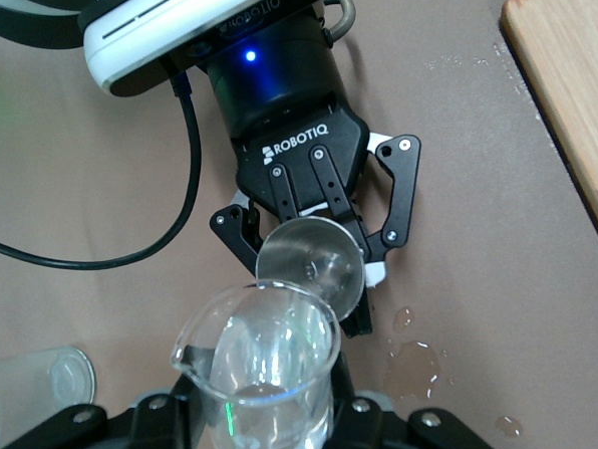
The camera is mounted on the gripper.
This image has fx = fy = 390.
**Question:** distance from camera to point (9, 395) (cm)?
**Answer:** Its depth is about 28.8 cm.

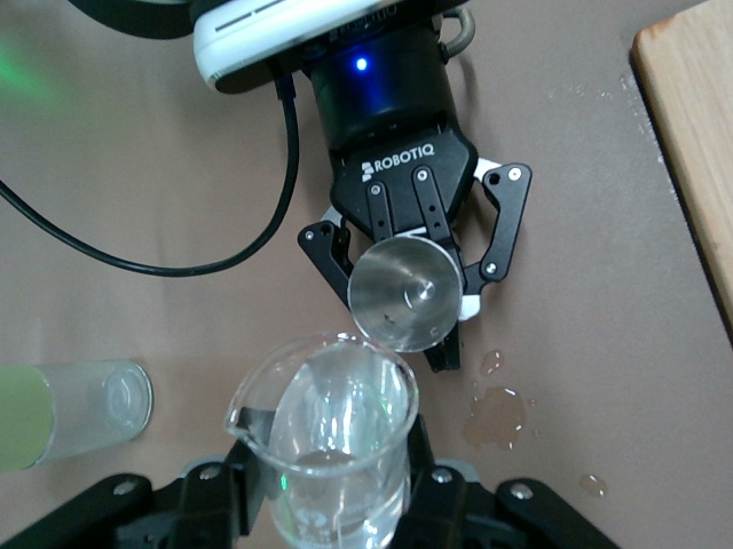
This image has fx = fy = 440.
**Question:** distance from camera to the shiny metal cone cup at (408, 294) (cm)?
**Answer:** Its depth is about 18.5 cm.

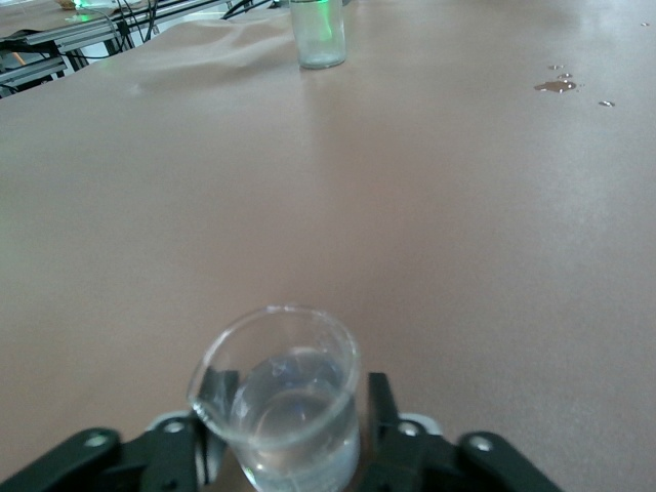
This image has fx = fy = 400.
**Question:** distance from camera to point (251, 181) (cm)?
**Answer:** Its depth is about 32.6 cm.

